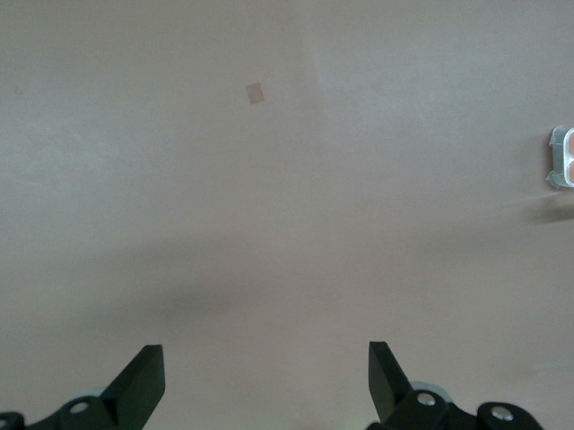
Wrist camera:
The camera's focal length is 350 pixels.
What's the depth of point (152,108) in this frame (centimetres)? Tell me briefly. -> The estimated depth of point (152,108) from the camera is 55.7 cm.
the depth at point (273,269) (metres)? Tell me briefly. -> The range from the camera to point (273,269) is 0.605 m.
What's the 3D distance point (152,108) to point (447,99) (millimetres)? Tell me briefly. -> The vector from point (152,108) to point (447,99) has a length of 481 mm.
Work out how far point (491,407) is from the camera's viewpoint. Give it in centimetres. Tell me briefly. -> Point (491,407) is at a depth of 9.9 cm.
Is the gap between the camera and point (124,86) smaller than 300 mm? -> No
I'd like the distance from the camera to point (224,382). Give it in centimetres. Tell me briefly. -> Seen from the camera, point (224,382) lies at a depth of 63.6 cm.
